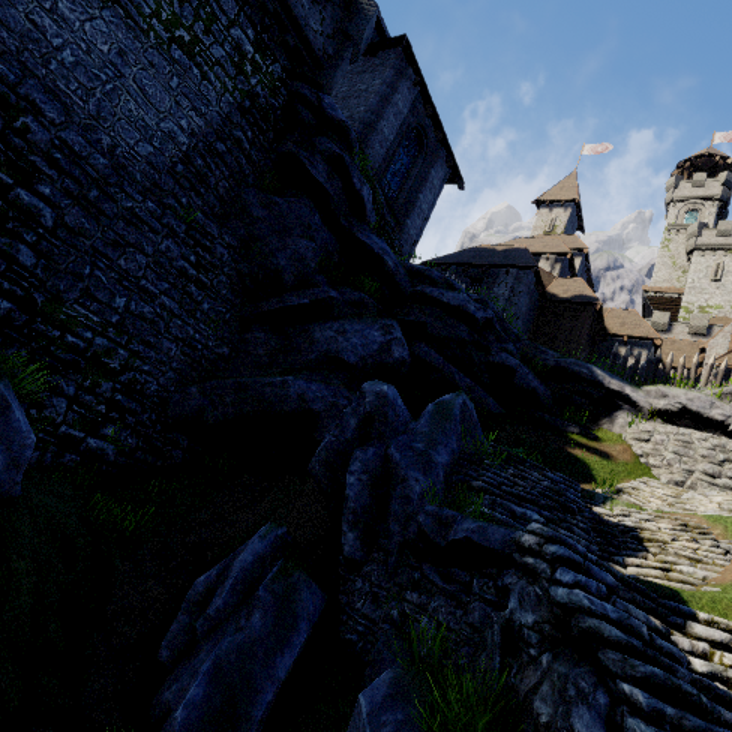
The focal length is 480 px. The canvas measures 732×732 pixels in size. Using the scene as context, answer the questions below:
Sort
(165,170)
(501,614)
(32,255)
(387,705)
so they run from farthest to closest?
(165,170) > (32,255) > (501,614) > (387,705)

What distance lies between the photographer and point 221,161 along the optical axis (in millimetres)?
13850

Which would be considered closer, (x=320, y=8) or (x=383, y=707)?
(x=383, y=707)

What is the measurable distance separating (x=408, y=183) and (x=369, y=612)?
1795 centimetres

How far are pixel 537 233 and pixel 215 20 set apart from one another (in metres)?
35.3

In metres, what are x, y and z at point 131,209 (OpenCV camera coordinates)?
(-5.48, -3.68, 11.92)

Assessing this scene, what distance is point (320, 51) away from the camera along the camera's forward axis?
617 inches

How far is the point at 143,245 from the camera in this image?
1208cm

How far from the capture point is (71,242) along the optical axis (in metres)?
10.8

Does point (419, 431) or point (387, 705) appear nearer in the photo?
point (387, 705)

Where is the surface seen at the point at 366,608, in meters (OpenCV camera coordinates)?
(0.04, 3.97, 7.74)

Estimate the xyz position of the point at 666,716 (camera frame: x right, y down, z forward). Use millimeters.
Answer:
(2335, 2712, 3459)

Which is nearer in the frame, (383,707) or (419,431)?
(383,707)

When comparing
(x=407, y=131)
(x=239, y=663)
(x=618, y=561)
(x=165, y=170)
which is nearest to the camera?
(x=239, y=663)

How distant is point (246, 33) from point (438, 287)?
939cm

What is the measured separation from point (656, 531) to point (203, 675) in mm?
8017

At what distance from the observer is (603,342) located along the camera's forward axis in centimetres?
2816

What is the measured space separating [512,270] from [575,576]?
23628 millimetres

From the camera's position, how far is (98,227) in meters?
11.3

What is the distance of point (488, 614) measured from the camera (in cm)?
548

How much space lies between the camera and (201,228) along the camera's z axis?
1333cm

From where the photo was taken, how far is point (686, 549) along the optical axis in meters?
7.81

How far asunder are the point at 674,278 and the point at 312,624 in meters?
58.4
